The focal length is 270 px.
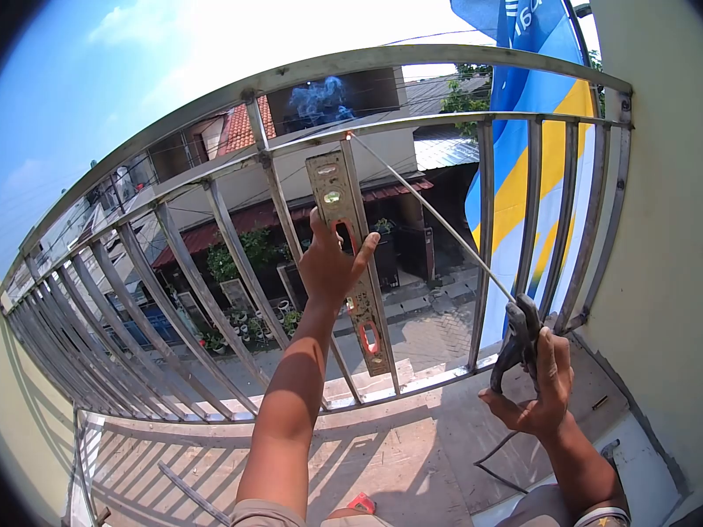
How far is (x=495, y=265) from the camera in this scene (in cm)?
118.9

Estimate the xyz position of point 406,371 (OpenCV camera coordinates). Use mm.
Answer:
(198, 397, 920)

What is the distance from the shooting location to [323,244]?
428mm

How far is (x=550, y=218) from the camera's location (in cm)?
82.4

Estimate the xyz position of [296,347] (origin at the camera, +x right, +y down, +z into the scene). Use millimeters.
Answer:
(-80, 121, 374)

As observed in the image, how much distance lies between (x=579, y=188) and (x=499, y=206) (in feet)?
1.364

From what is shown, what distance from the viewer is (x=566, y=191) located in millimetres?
459

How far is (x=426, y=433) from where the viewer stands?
2.361 feet

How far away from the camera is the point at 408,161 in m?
5.983

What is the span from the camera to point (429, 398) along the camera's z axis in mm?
825

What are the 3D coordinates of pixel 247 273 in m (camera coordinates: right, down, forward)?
(-0.191, 0.018, 0.472)

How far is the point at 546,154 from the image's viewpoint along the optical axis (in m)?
0.718

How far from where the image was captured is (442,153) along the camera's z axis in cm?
631.1
